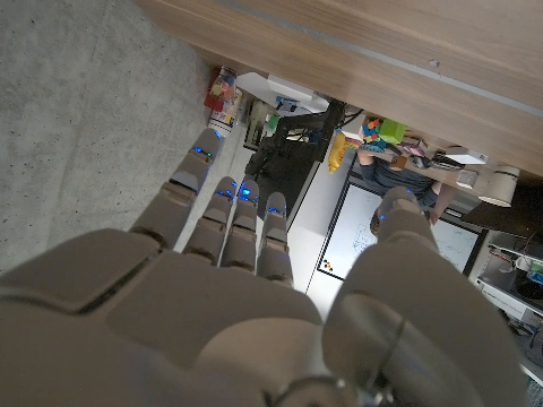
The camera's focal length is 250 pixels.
### Looking at this photo, what's the depth of the surface at (120, 67)?
Approx. 64.5 centimeters

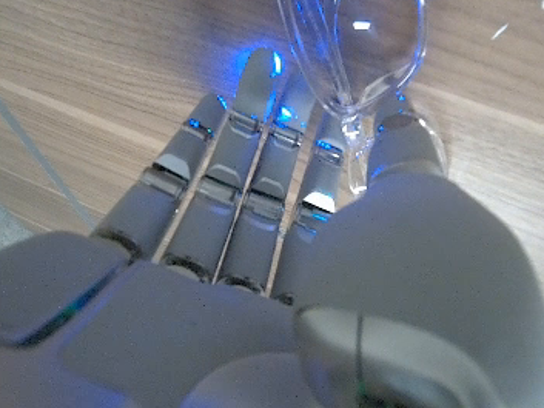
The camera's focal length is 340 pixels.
### Looking at this photo, what's the depth of the surface at (524, 142)?
Approx. 13.7 centimeters

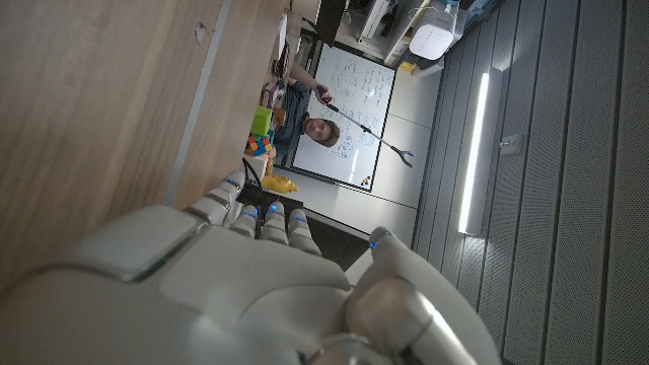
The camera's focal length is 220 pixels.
### Looking at this photo, what's the depth of the surface at (451, 242)?
Approx. 185.5 centimeters

